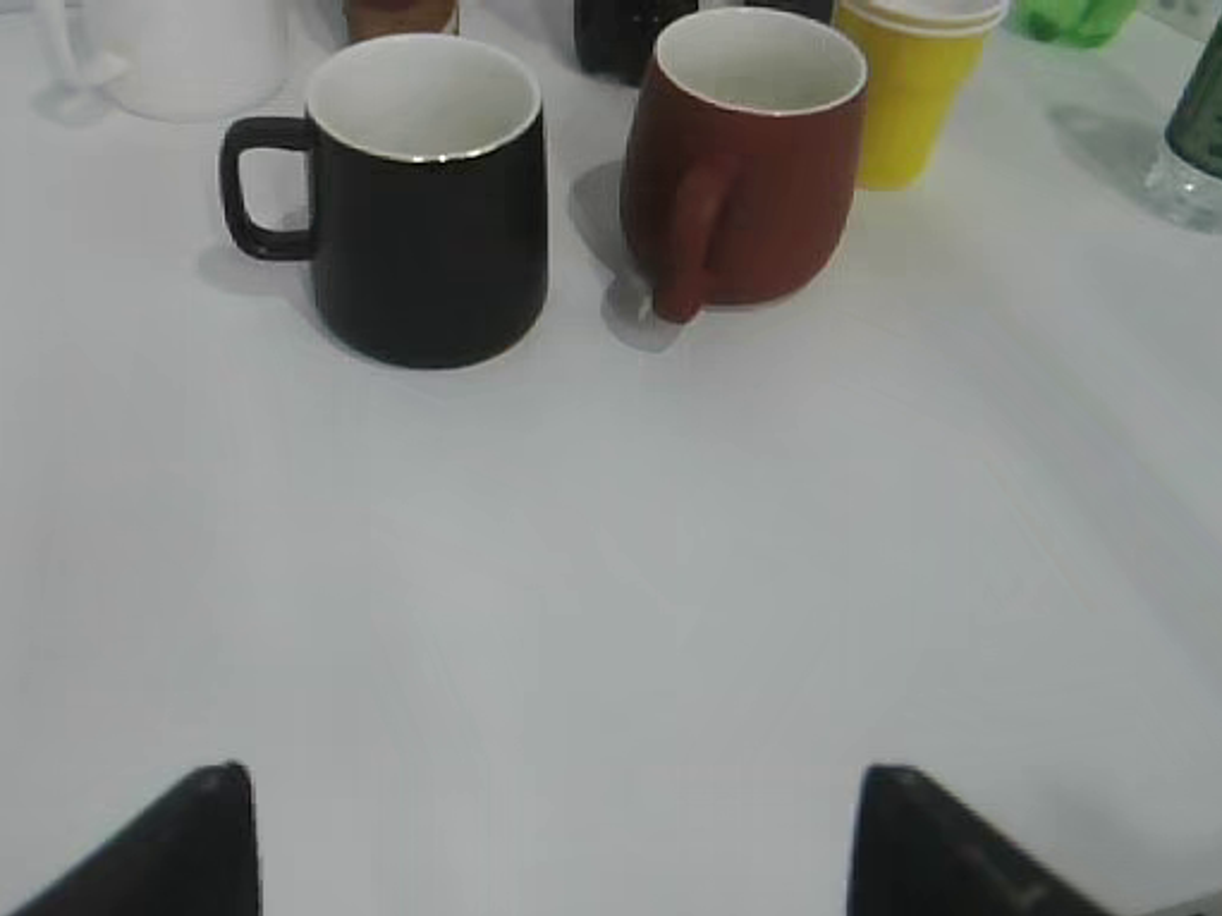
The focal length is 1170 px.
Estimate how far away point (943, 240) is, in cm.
49.8
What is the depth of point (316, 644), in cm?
35.0
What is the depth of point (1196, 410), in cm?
43.2
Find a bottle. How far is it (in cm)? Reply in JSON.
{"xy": [1218, 180], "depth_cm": 49.2}
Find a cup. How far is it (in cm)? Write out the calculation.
Pixel: (419, 130)
Edge pixels: (223, 200), (546, 200)
Apparent size = 546 − 223 = 323 px
Actual size ≈ 11.6 cm
Depth = focal length × actual size / apparent size = 1170 × 11.6 / 323 = 42.0 cm
